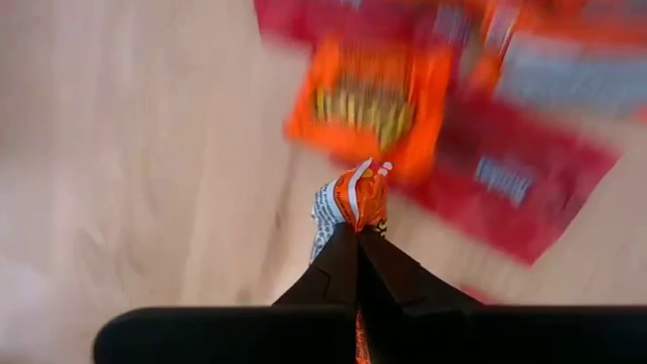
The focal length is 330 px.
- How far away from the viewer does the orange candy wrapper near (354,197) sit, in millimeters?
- around 105mm
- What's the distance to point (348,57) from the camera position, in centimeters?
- around 14.2cm
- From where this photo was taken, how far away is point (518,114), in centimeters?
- around 14.2cm
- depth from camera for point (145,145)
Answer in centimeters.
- around 18.8cm
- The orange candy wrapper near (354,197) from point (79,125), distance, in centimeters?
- around 18.3cm
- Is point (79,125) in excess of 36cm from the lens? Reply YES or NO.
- NO
